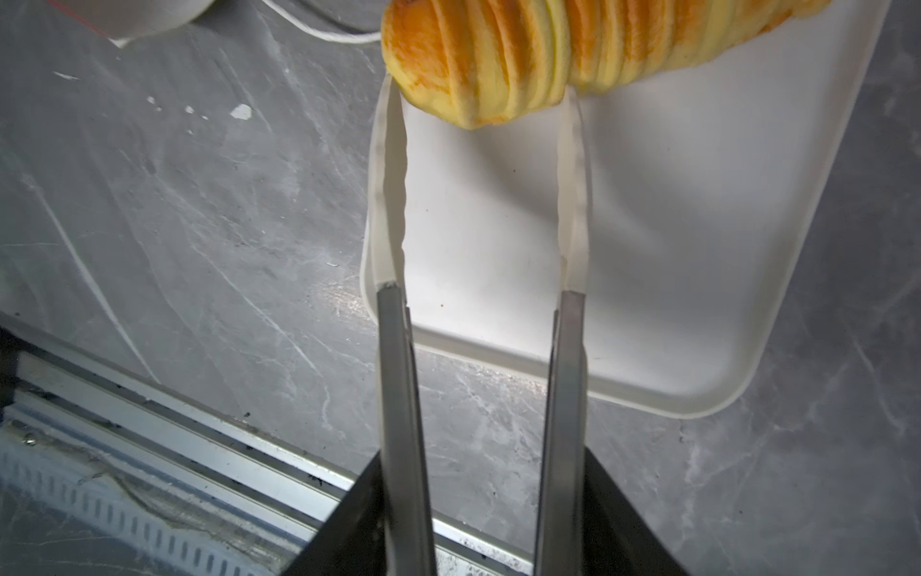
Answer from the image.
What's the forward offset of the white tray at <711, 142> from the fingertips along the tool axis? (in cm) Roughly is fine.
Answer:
11 cm
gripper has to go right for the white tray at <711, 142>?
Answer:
yep
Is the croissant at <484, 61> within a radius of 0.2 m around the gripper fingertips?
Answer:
yep
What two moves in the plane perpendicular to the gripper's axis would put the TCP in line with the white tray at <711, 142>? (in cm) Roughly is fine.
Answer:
right: 12 cm, then up: 7 cm
